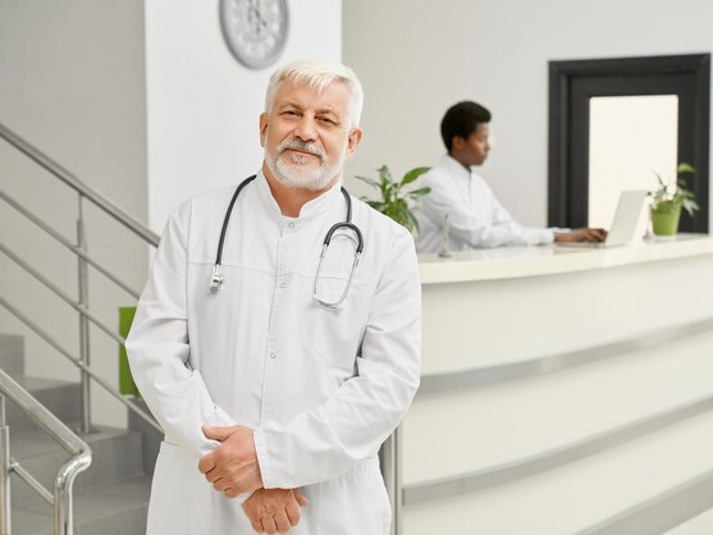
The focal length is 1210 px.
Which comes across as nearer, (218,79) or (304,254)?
(304,254)

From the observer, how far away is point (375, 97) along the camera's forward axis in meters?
7.66

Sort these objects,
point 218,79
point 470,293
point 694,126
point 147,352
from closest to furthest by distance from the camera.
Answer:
point 147,352 → point 470,293 → point 218,79 → point 694,126

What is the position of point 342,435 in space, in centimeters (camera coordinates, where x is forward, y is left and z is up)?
(227, 3, -32)

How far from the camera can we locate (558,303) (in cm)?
433

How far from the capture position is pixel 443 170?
538 cm

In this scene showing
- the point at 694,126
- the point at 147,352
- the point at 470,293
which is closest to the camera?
the point at 147,352

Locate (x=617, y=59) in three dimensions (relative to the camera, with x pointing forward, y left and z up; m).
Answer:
(6.90, -1.50, 1.19)

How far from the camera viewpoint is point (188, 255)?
7.88ft

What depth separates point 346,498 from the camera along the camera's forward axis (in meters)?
2.37

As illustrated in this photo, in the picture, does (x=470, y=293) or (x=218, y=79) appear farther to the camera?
(x=218, y=79)

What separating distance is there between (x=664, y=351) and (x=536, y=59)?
99.3 inches

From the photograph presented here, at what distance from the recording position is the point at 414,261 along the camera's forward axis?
96.9 inches

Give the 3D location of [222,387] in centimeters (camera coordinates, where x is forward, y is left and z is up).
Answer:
(235, 26, -23)

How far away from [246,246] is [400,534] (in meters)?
1.60

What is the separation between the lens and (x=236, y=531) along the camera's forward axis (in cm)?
237

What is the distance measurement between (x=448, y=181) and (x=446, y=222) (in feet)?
4.33

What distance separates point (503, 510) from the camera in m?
4.12

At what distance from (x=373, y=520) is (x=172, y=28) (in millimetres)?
2785

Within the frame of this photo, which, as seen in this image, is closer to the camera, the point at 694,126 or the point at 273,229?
the point at 273,229

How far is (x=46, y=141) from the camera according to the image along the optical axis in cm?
494

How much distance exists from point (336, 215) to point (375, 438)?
0.46 metres

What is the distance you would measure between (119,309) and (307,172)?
7.34 feet
